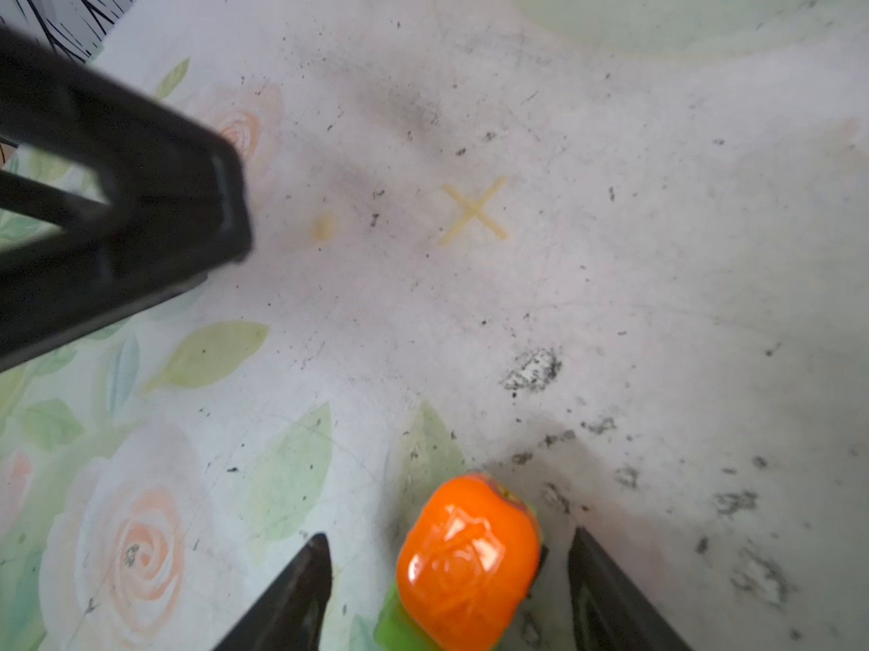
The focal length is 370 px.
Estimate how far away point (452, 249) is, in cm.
13.1
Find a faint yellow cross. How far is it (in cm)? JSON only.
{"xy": [472, 212], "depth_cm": 13.2}
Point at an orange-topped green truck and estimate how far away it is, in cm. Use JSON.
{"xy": [465, 563], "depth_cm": 7.1}
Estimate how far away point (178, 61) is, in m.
0.215
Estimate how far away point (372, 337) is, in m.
0.132
